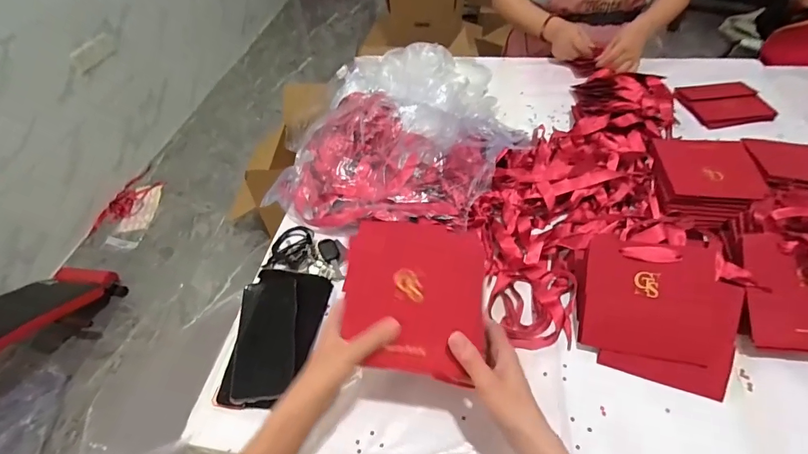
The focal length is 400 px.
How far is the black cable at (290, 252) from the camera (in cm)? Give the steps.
Edge pixels: (263, 267), (313, 231)
Real span parallel to the image plane ≈ 10.5 cm
Span in pixels = sqrt((313 - 263)^2 + (267 - 231)^2) = 62 px
Distance from the camera = focal length * real span / span in pixels = 400 * 10.5 / 62 = 67.7 cm
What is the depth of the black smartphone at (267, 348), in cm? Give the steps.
Edge pixels: (270, 279), (260, 401)
Real span parallel to the image plane ≈ 16.8 cm
Span in pixels = sqrt((270 - 260)^2 + (401 - 279)^2) = 122 px
Distance from the camera = focal length * real span / span in pixels = 400 * 16.8 / 122 = 55.1 cm
